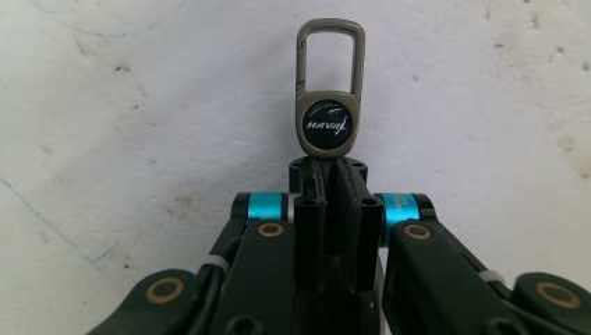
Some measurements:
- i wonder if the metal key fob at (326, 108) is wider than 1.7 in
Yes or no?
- No.
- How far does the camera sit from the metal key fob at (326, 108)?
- Approximately 3 in.
